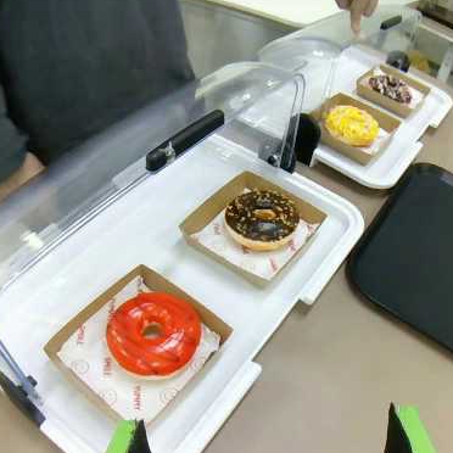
From this photo, how wide is the chocolate donut at (261, 217)? Round it.
9 centimeters
Using depth, how far is the chocolate donut at (261, 217) from the black tray at (445, 258)? Round it.
28 centimeters
If you measured from the camera, would the yellow donut at (350, 124) or the chocolate donut at (261, 217) be closer?
The chocolate donut
